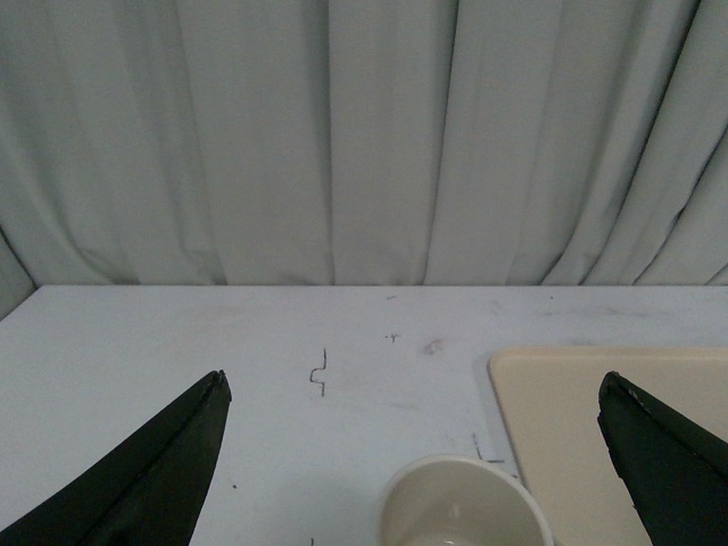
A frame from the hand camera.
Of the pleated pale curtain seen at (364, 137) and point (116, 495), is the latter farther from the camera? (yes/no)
No

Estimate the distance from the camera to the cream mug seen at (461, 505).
~0.304 m

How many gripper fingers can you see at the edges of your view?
I can see two gripper fingers.

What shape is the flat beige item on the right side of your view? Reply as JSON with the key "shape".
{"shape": "rectangle with rounded corners"}

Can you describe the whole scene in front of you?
I'm looking at a white tabletop with some dark pen-like marks and smudges on it, and a pale grey curtain hanging behind it. A cream mug is at the bottom of my view, with a flat beige tray-like item to its right. My dark gripper fingers reach in from both sides.

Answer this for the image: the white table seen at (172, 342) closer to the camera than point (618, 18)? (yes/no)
No

